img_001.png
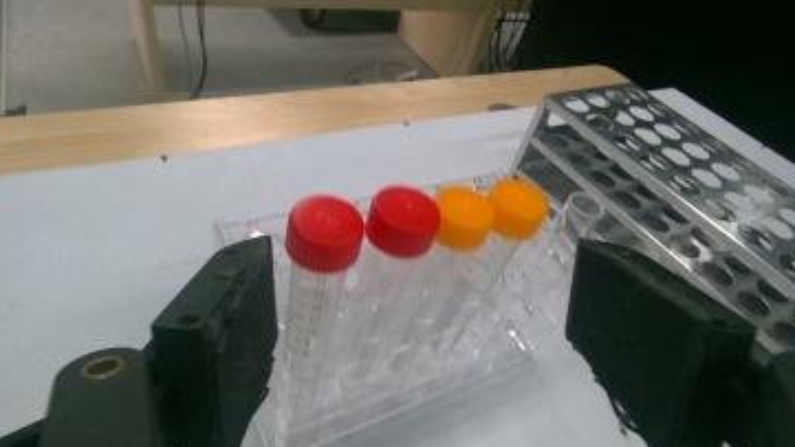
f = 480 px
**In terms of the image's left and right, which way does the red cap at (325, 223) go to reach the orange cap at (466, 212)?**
right

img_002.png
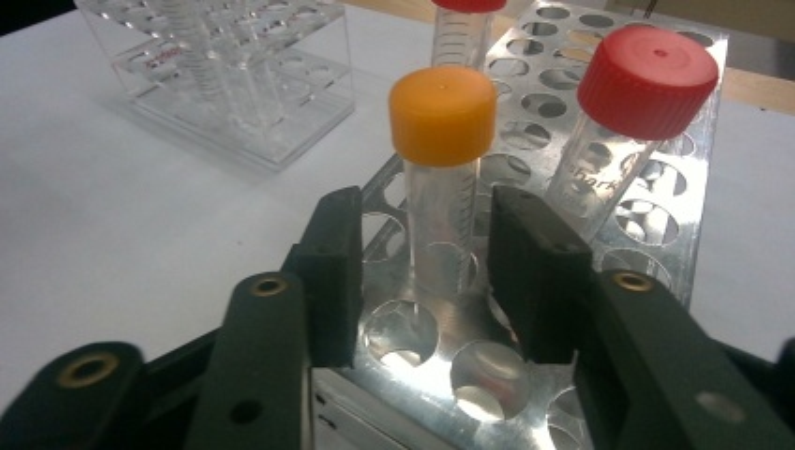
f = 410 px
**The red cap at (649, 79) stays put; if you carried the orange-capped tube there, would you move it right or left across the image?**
right

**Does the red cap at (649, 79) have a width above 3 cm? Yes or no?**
no

